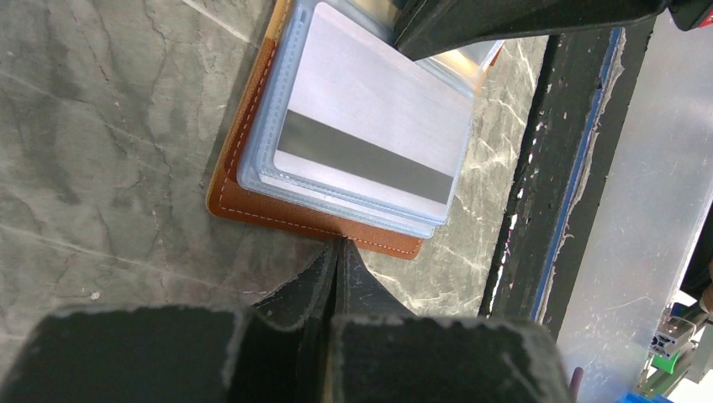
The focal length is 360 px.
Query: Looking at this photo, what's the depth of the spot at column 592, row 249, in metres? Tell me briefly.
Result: About 0.313 m.
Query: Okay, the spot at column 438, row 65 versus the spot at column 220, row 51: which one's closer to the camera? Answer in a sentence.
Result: Pretty sure it's the spot at column 220, row 51.
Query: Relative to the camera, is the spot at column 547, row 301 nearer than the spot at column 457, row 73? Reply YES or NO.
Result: NO
